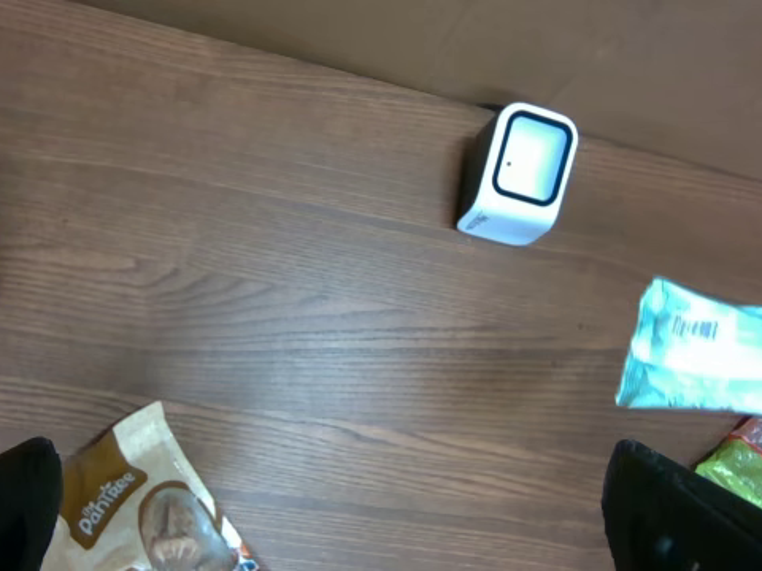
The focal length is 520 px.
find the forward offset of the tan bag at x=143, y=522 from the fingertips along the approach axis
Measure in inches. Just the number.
8.3

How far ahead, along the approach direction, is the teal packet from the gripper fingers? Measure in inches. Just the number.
7.7

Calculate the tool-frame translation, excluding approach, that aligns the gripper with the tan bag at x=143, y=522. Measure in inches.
left 5.7, then down 10.7

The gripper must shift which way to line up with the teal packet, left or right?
right

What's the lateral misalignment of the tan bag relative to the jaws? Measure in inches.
left 5.7

